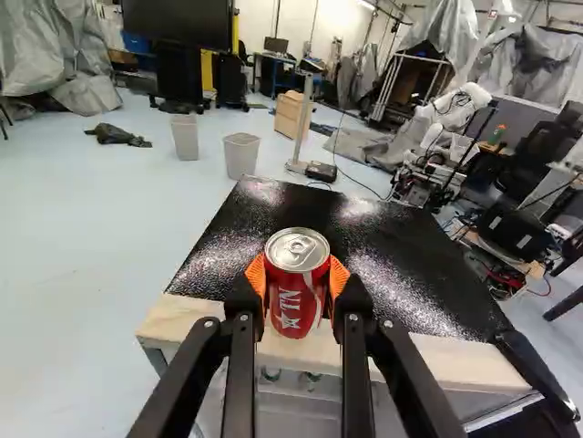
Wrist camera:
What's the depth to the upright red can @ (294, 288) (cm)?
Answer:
18.5 cm
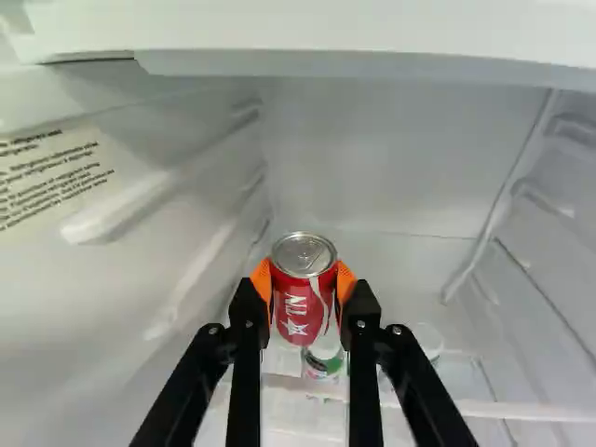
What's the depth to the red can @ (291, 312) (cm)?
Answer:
19.7 cm
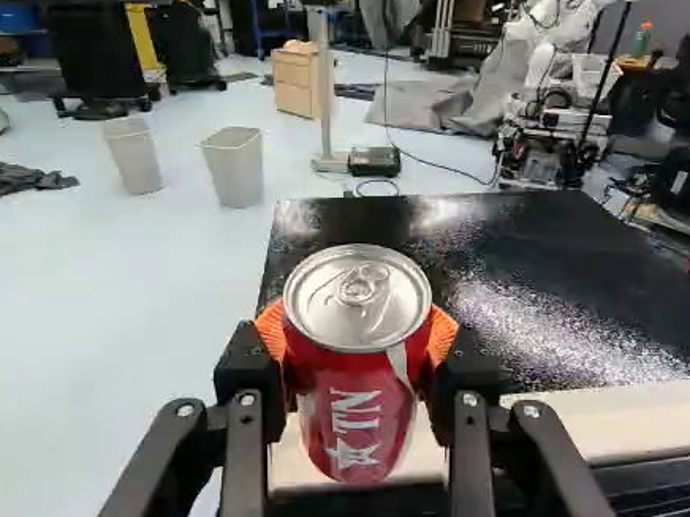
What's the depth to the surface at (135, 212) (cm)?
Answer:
213.7 cm
